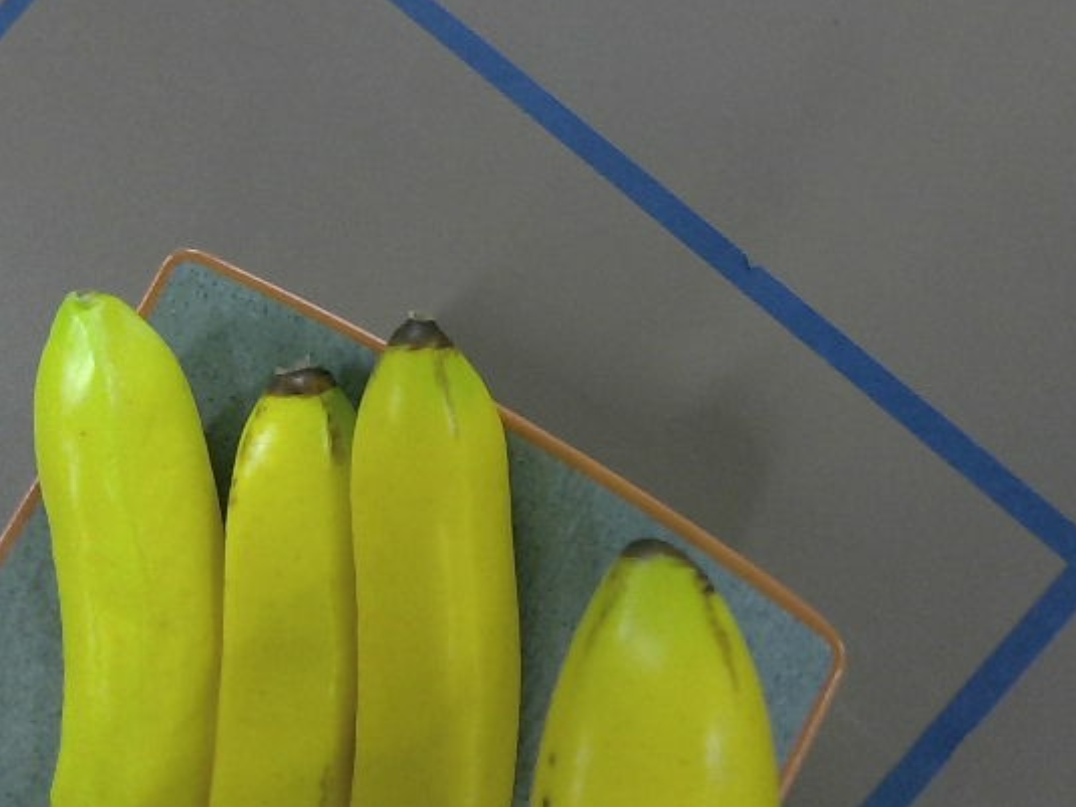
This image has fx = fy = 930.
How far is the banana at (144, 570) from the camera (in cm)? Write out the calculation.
Real span ≈ 4.1 cm
Opposite edges: (57, 570), (220, 570)
Apparent span = 220 - 57 = 163 px
Depth = focal length · real span / apparent span = 930 · 4.1 / 163 = 23.4 cm
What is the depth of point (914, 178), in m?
0.298
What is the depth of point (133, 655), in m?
0.230
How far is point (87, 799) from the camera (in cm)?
22.6
